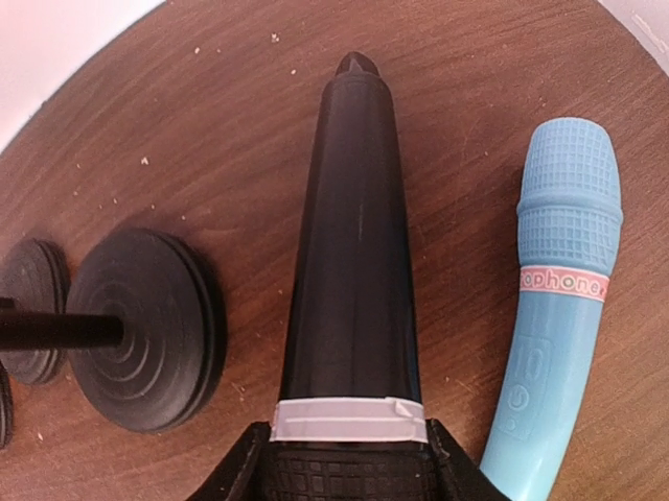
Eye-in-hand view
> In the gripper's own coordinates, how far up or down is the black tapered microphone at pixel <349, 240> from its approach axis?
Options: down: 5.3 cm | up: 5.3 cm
up: 5.3 cm
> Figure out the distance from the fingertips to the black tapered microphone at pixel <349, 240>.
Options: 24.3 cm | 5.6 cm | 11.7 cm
5.6 cm
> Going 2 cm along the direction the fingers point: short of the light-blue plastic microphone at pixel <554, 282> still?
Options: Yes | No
Yes
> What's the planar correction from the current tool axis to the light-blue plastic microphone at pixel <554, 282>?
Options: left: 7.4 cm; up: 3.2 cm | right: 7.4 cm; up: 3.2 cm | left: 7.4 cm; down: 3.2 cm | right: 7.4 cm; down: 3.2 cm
right: 7.4 cm; up: 3.2 cm
